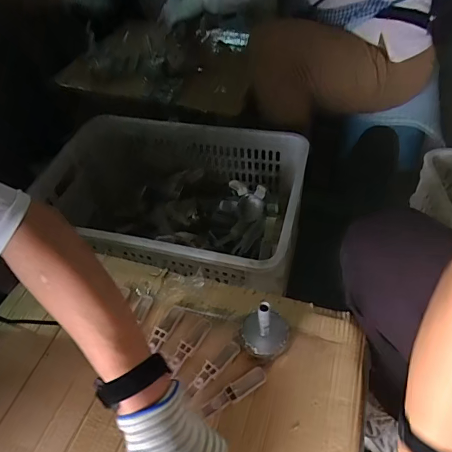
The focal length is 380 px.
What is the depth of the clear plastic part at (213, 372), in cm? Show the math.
Opposite edges: (187, 393), (237, 343)
True size ≈ 9.0 cm
Size in the image = √((237 − 187)² + (393 − 343)²) = 71 px
Depth = focal length × true size / size in the image = 380 × 9.0 / 71 = 48.2 cm
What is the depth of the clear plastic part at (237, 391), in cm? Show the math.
Opposite edges: (202, 413), (265, 372)
True size ≈ 9.2 cm
Size in the image = √((265 − 202)² + (413 − 372)²) = 75 px
Depth = focal length × true size / size in the image = 380 × 9.2 / 75 = 46.6 cm
